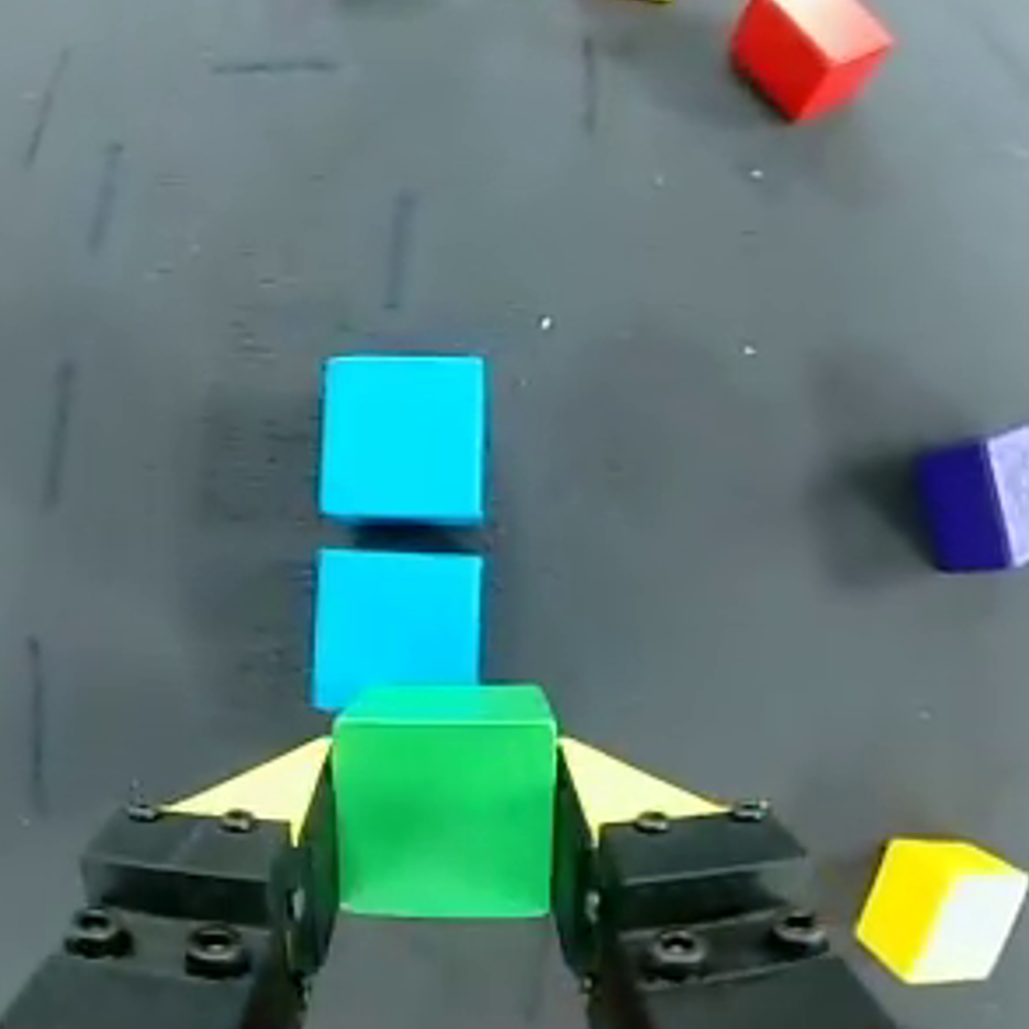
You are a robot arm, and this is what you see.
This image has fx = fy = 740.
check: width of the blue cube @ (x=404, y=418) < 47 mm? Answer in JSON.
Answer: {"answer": true}
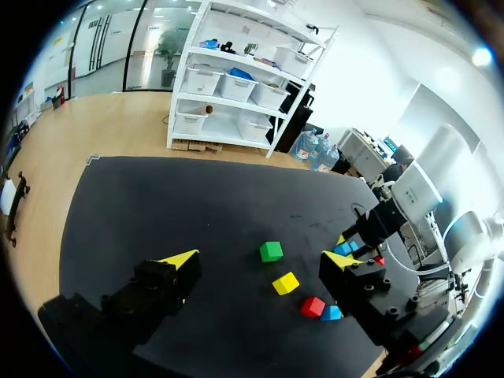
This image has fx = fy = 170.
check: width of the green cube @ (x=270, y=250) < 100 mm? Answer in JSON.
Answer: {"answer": true}
